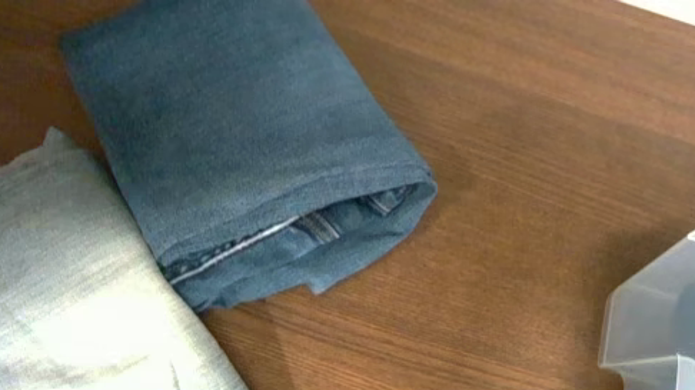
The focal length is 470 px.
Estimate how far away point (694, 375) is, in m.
0.214
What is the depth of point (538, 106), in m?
0.413
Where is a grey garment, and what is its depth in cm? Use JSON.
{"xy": [272, 173], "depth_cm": 29.5}
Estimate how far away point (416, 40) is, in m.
0.426
